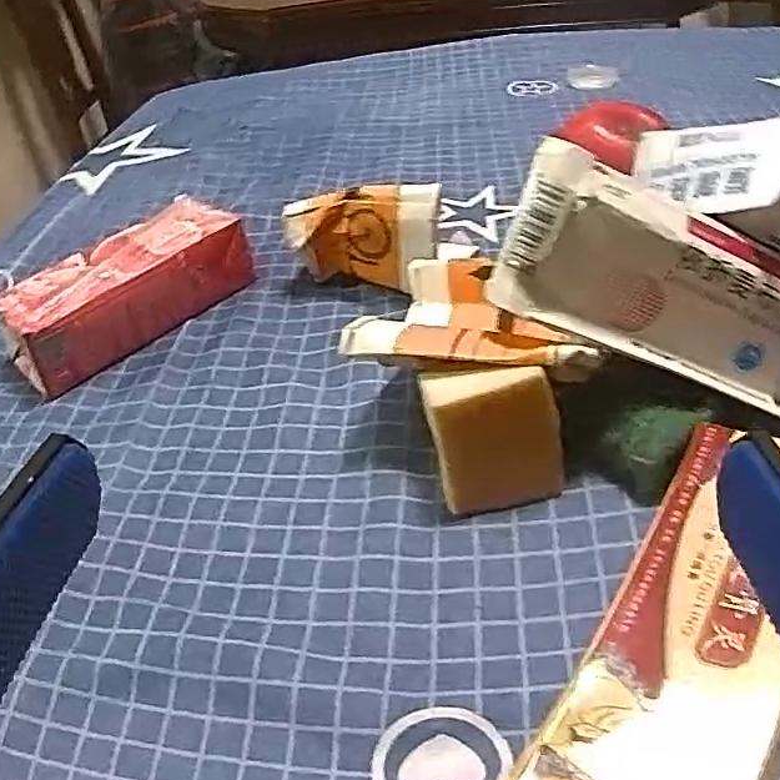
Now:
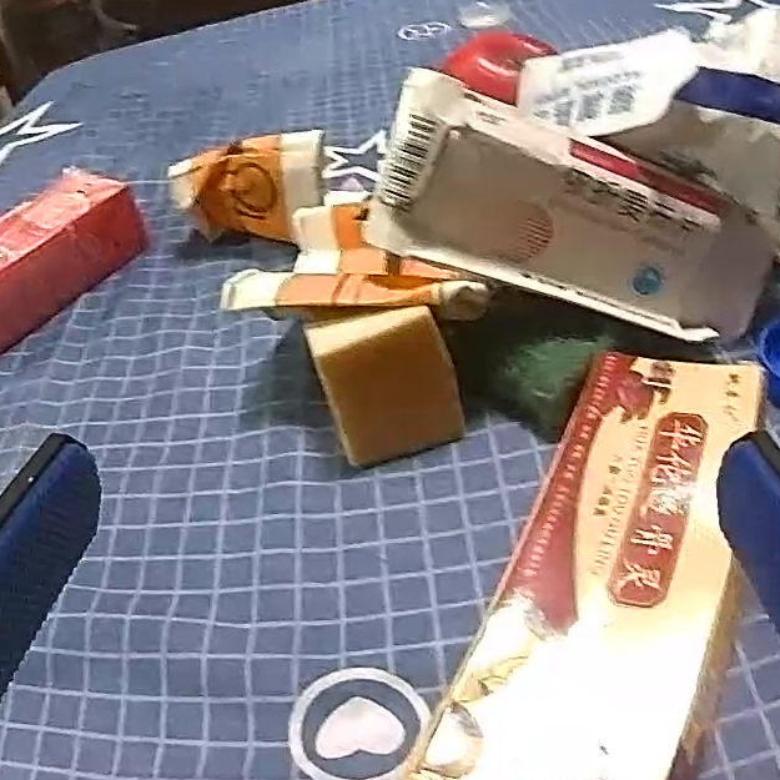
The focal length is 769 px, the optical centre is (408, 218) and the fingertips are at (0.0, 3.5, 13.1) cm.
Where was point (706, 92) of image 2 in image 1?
out of view
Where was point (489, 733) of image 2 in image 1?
[575, 776]
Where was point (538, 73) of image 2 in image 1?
[655, 146]
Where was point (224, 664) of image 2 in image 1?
[314, 694]
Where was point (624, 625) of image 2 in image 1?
[707, 682]
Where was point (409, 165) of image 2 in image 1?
[536, 230]
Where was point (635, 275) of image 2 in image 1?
[737, 351]
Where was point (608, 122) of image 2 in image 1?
[723, 201]
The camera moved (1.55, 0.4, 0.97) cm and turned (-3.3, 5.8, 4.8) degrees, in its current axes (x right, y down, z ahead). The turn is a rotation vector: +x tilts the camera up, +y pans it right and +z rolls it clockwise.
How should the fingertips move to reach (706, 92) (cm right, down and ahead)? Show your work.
In image 1: out of view, so can't triangulate
Depth ≈ 24.6 cm
Right of the camera ≈ 10.2 cm
Down from the camera ≈ -4.3 cm
From the fingertips = (right, down, depth) - fingertips = (10.2, -4.3, 24.6) - (0.0, 3.5, 13.1) = (10.2, -7.8, 11.5) cm
If I closed now, would that point be between the fingertips? no
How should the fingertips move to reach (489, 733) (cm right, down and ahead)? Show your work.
In image 1: (575, 776)
Lens distortion: too large to triangulate
Depth ≈ 13.6 cm
Right of the camera ≈ 1.7 cm
Down from the camera ≈ 10.9 cm
From the fingertips = (right, down, depth) - fingertips = (1.7, 10.9, 13.6) - (0.0, 3.5, 13.1) = (1.7, 7.4, 0.5) cm
If I closed now, would that point be between the fingertips? no
